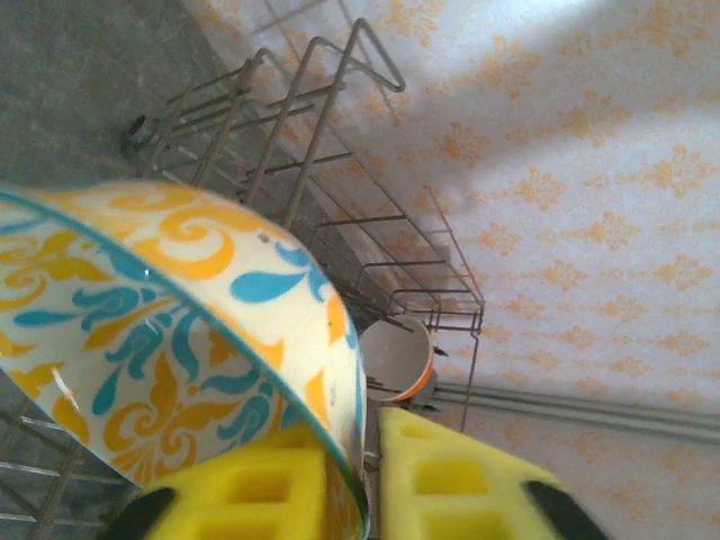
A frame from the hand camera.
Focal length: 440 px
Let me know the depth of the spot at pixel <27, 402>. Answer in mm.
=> 331 mm
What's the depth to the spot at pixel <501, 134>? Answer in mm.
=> 440 mm
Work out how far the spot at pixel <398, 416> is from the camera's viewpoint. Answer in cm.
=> 8.7 cm
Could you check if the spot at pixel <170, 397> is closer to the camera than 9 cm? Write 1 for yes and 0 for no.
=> 0
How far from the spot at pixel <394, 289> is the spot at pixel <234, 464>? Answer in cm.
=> 65.7 cm
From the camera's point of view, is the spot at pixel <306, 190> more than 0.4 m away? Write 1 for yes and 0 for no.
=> 1
